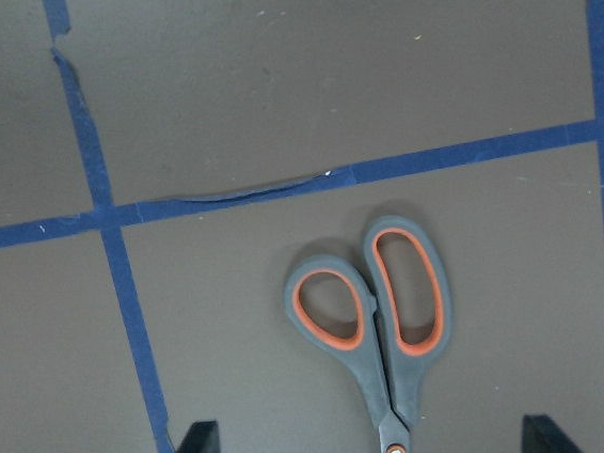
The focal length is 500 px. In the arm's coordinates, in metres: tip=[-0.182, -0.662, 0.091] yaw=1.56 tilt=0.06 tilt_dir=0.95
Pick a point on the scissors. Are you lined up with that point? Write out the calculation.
Scissors: at (384, 365)
Going straight down, the gripper lands at: (349, 347)
Error right in the image ≈ 0.018 m
Error up in the image ≈ -0.012 m
Image right, in the arm's axes = (cos(yaw), sin(yaw)) = (cos(1.56), sin(1.56)) = (0.011, 1.000)
Image up, in the arm's axes = (-sin(yaw), cos(yaw)) = (-1.000, 0.011)
Move = error right × image right + error up × image up = 0.018 × (0.011, 1.000) + (-0.012) × (-1.000, 0.011) = (0.012, 0.018) m
Goal = tip + move = (-0.182, -0.662) + (0.012, 0.018) = (-0.170, -0.644) m
Distance to move = √(0.012² + 0.018²) = 0.022 m
Lined up (within 0.02 m)? 0.022 ≥ 0.02, so no
